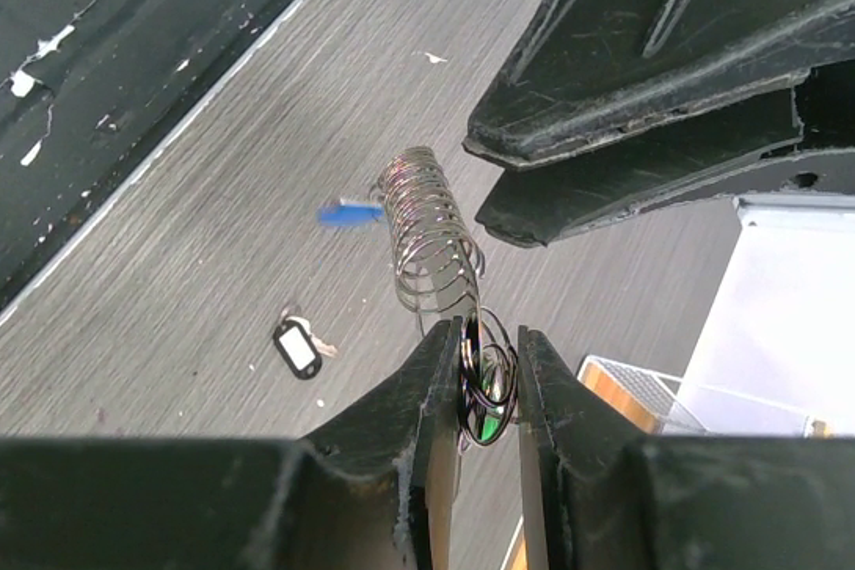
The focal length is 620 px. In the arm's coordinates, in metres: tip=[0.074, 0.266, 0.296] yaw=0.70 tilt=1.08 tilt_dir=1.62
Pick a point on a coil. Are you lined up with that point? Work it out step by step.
Coil: pixel (440, 264)
Going straight down, the gripper lands at: (112, 259)
Error right in the image ≈ -0.002 m
Error up in the image ≈ 0.016 m
Image right, in the arm's axes = (cos(yaw), sin(yaw)) = (cos(0.70), sin(0.70)) = (0.765, 0.644)
Image up, in the arm's axes = (-sin(yaw), cos(yaw)) = (-0.644, 0.765)
Move = error right × image right + error up × image up = -0.002 × (0.765, 0.644) + 0.016 × (-0.644, 0.765) = (-0.012, 0.011) m
Target = tip + move = (0.074, 0.266) + (-0.012, 0.011) = (0.062, 0.277) m
Distance to move = √((-0.012)² + 0.011²) = 0.016 m
Lined up (within 0.02 m)? 0.016 < 0.02, so yes
